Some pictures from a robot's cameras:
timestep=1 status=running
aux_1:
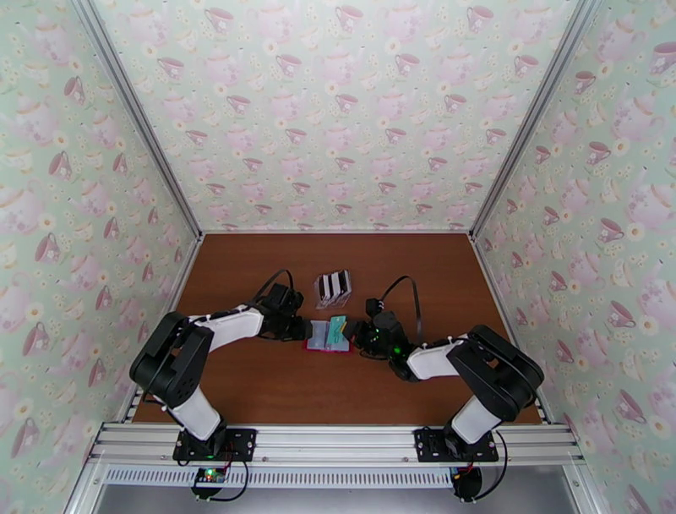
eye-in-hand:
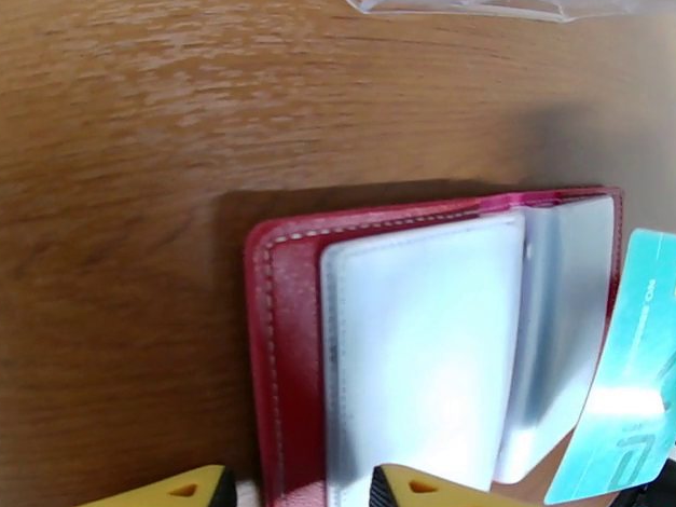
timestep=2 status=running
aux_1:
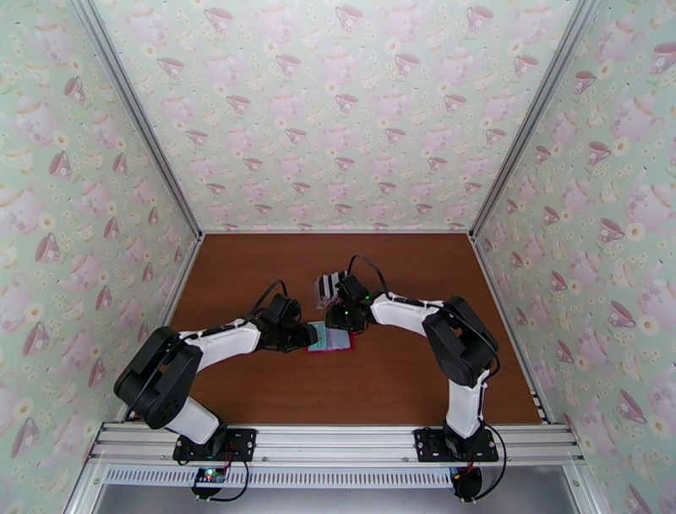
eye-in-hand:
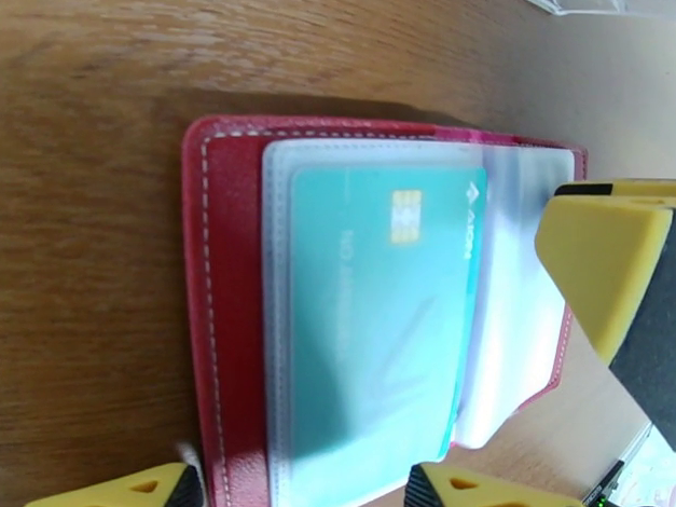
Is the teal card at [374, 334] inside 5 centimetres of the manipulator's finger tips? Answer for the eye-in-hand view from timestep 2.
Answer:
yes
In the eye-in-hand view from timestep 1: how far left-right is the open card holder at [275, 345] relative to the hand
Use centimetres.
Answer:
0.9 to the left
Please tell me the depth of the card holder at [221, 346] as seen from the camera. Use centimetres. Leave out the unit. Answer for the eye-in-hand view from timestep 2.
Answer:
8.5
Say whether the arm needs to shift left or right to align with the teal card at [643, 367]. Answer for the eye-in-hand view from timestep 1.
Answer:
right
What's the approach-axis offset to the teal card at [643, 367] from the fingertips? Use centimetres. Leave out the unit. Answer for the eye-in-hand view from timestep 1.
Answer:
1.3
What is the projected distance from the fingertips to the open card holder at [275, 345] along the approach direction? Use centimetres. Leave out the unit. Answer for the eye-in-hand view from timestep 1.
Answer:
0.9
